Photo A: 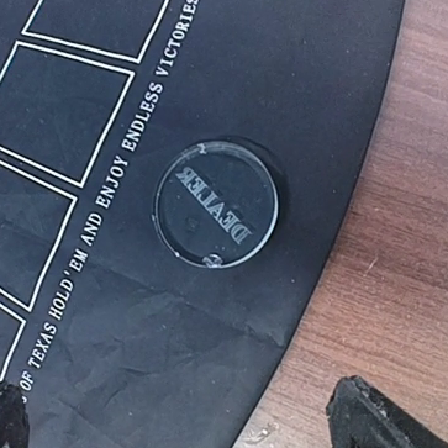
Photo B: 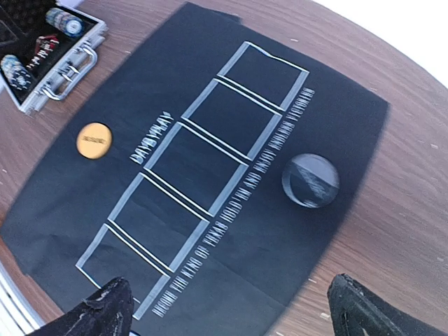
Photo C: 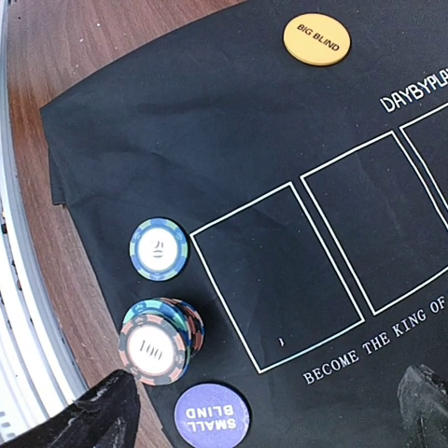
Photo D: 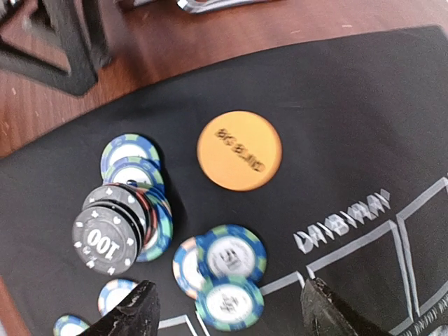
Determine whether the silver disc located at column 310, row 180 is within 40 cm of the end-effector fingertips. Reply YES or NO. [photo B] YES
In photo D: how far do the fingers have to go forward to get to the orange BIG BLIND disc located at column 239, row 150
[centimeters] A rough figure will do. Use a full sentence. Counting only the direction the gripper points, the orange BIG BLIND disc located at column 239, row 150 is ahead of the jaw tips by 7 cm.
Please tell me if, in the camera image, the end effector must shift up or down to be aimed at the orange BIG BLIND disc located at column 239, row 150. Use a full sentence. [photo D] Pointing the TCP at the orange BIG BLIND disc located at column 239, row 150 means moving it in the image up.
